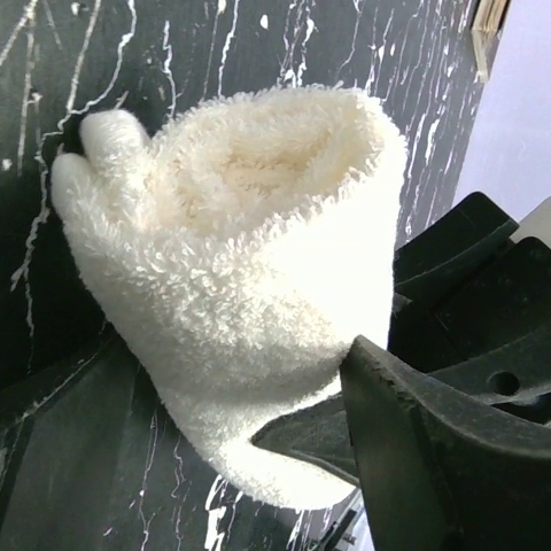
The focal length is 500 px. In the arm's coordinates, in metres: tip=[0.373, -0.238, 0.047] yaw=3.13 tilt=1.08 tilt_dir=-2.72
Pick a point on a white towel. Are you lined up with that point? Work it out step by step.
White towel: at (227, 215)
Going straight down, the gripper lands at: (155, 315)
Error right in the image ~ -0.020 m (measured parallel to the ground, though from here the point appears right of the landing spot)
Error up in the image ~ 0.049 m
Image right, in the arm's axes = (cos(yaw), sin(yaw)) = (cos(3.13), sin(3.13)) = (-1.000, 0.012)
Image up, in the arm's axes = (-sin(yaw), cos(yaw)) = (-0.012, -1.000)
Move = error right * image right + error up * image up = -0.020 * (-1.000, 0.012) + 0.049 * (-0.012, -1.000) = (0.019, -0.049) m
New position = tip + move = (0.373, -0.238) + (0.019, -0.049) = (0.392, -0.287) m
Length of the move = sqrt(0.019**2 + (-0.049)**2) = 0.053 m
Lined up (within 0.02 m)? 0.053 >= 0.02, so no
